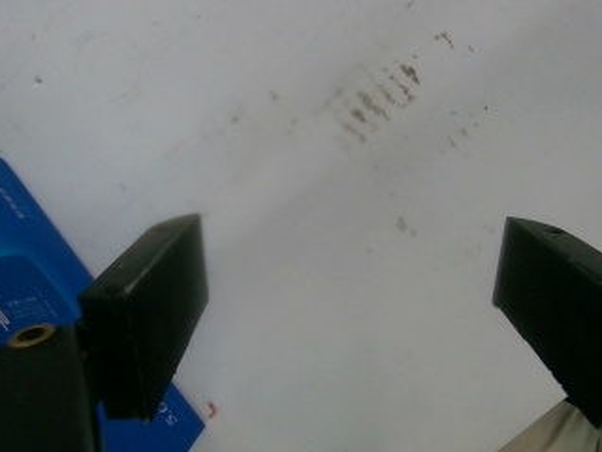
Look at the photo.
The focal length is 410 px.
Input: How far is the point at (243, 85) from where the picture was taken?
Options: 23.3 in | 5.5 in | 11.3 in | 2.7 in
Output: 11.3 in
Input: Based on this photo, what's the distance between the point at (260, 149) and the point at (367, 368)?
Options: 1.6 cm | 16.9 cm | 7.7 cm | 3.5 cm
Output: 16.9 cm
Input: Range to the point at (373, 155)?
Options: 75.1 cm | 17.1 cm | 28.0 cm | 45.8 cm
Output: 28.0 cm
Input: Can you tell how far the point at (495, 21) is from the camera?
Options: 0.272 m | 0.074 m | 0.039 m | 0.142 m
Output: 0.272 m
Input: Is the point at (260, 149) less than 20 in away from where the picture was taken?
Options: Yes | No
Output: Yes
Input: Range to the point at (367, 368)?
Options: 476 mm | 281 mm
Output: 281 mm
